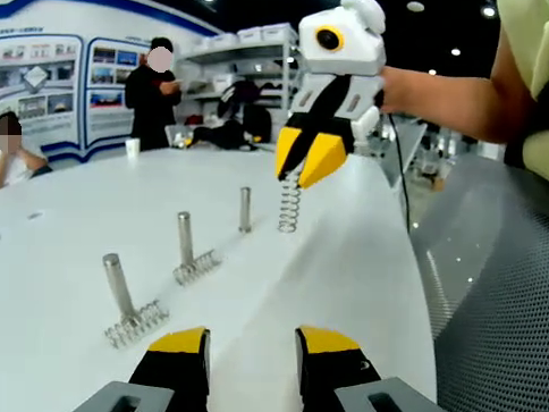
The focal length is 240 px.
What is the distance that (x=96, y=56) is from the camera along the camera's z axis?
144.7cm

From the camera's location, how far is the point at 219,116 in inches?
88.33

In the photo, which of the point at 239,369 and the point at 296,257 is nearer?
the point at 239,369

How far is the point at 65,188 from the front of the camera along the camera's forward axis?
44.5 cm

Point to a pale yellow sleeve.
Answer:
(540, 45)

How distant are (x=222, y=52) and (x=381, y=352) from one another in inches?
113.68

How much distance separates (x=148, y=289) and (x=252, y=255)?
115 millimetres

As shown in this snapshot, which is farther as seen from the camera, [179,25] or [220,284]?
[179,25]

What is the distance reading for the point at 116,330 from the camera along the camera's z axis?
0.12 m

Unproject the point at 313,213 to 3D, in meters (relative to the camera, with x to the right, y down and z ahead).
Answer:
(0.065, 0.013, 0.395)

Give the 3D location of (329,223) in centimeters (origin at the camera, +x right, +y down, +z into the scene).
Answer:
(8.4, 2.5, 35.9)

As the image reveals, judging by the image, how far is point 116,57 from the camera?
5.410 ft

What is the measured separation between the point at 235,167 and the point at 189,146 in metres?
0.62

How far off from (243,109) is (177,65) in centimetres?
108.7

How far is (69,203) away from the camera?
1.163ft

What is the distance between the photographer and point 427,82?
234mm

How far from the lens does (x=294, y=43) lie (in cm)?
215.5

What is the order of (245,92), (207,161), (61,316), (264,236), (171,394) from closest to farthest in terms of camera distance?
(171,394)
(61,316)
(264,236)
(207,161)
(245,92)
